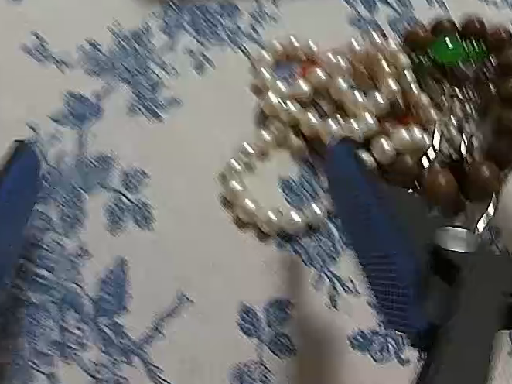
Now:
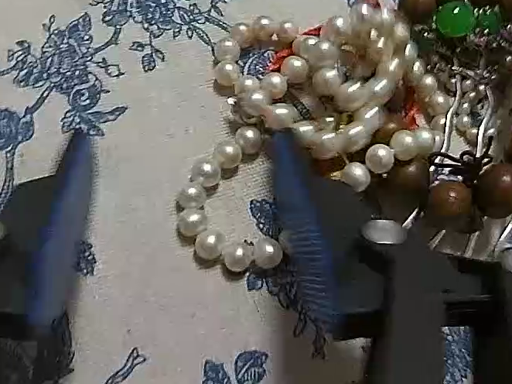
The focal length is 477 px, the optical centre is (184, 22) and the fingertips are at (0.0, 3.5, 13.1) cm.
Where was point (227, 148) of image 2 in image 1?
[266, 136]
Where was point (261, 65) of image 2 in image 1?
[291, 76]
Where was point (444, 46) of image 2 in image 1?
[437, 71]
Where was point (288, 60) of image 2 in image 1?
[313, 73]
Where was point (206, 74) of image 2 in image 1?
[246, 79]
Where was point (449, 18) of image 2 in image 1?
[442, 48]
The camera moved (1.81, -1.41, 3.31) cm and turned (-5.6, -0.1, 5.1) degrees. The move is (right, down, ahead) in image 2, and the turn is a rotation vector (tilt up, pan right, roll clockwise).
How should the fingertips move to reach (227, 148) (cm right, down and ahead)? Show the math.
Match in image 1: (266, 136)
Lens distortion: small
Without the rotation = (266, 136) rotated by (5.6, 0.1, -5.1) degrees = (273, 80)
Disparity in y = 80 - 148 = -68 px
Pixels from centre = 80 - 22 = 58 px
Depth = (focal length * move down - pixels from centre * move ahead) / disparity = (477 * (-1.41) - 58 * 3.31) / (-68) = (-672.57 - 191.98) / (-68) = -864.55 / (-68) = 12.7 cm
Right of the camera = (x - centre x) * depth / focal length = (227 - 184) * 12.7 / 477 = 1.1 cm
Down from the camera = (y - centre y) * depth / focal length = (148 - 22) * 12.7 / 477 = 3.4 cm
From the fingertips = (right, down, depth) - fingertips = (1.1, 3.4, 12.7) - (0.0, 3.5, 13.1) = (1.1, -0.1, -0.4) cm
Is that point where the fingertips would close? yes
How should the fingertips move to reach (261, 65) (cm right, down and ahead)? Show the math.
Match in image 1: (291, 76)
Lens distortion: small
Without the rotation = (291, 76) rotated by (5.6, 0.1, -5.1) degrees = (294, 20)
Disparity in y = 20 - 65 = -45 px
Pixels from centre = 20 - 22 = -2 px
Depth = (focal length * move down - pixels from centre * move ahead) / disparity = (477 * (-1.41) - (-2) * 3.31) / (-45) = (-672.57 - (-6.62)) / (-45) = -665.95 / (-45) = 14.8 cm
Right of the camera = (x - centre x) * depth / focal length = (261 - 184) * 14.8 / 477 = 2.4 cm
Down from the camera = (y - centre y) * depth / focal length = (65 - 22) * 14.8 / 477 = 1.3 cm
From the fingertips = (right, down, depth) - fingertips = (2.4, 1.3, 14.8) - (0.0, 3.5, 13.1) = (2.4, -2.2, 1.7) cm
Is that point where the fingertips would close? no
